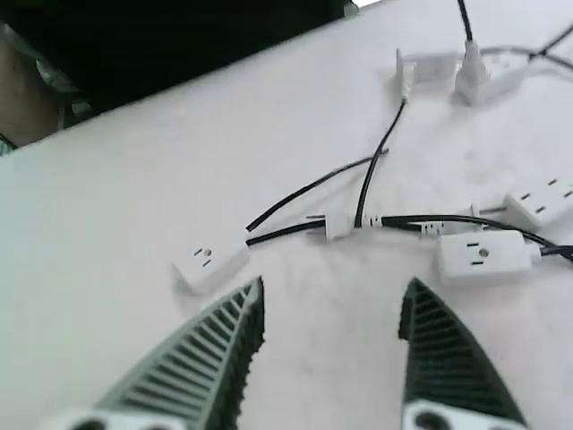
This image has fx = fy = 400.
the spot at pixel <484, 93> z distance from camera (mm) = 324
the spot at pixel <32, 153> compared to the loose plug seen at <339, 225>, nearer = loose plug seen at <339, 225>
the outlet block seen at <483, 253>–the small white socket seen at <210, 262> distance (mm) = 176
